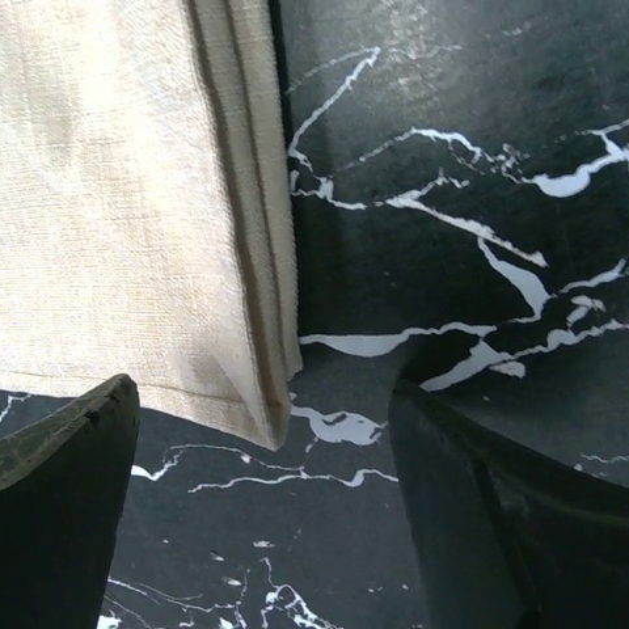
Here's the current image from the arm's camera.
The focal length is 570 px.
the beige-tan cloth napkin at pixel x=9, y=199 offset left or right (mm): 76 left
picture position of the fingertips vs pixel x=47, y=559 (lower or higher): higher
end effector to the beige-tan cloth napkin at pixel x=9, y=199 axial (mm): 54
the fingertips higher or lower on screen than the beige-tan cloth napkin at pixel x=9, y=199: lower
